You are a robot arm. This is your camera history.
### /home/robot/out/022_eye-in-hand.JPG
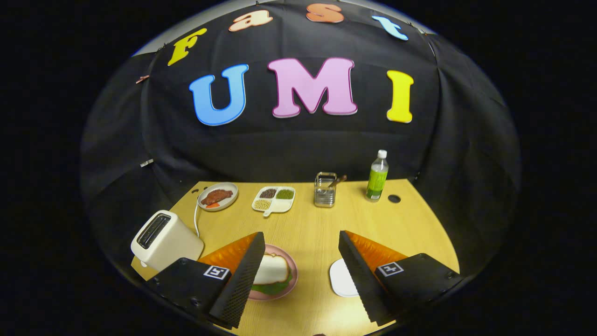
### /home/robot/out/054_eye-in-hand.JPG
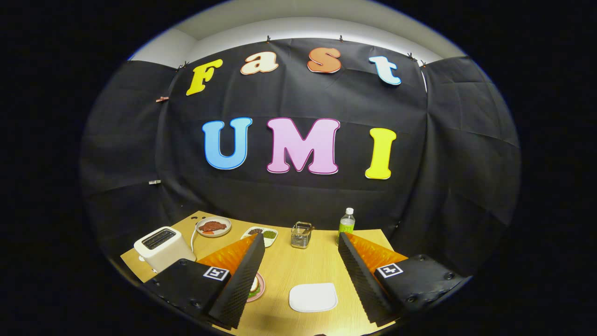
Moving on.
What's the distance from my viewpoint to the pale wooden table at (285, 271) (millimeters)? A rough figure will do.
445mm

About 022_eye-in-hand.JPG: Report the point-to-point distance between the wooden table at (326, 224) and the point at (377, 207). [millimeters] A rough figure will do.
206mm

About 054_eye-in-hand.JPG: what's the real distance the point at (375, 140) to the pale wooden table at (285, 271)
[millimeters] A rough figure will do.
807mm

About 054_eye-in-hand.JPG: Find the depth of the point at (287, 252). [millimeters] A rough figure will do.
559mm

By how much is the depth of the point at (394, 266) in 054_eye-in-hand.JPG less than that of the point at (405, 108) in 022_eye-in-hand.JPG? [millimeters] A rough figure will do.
481mm

